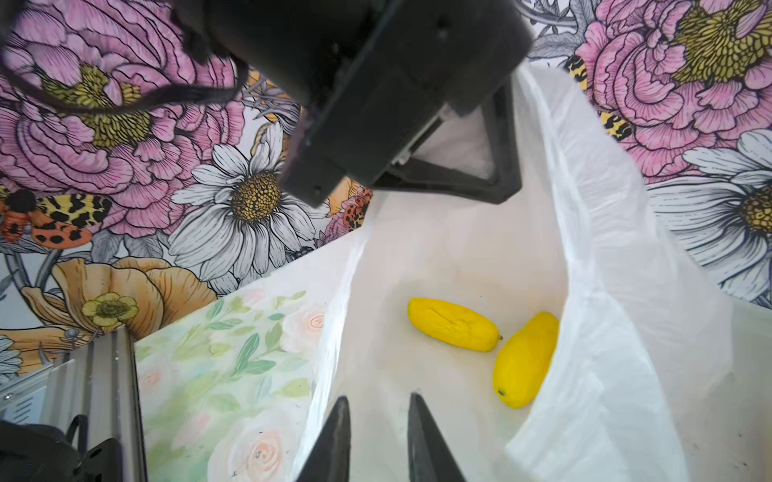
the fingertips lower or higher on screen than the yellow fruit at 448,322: lower
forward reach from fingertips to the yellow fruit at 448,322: 0.220 meters
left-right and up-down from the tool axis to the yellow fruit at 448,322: 0.097 meters right, 0.148 meters down
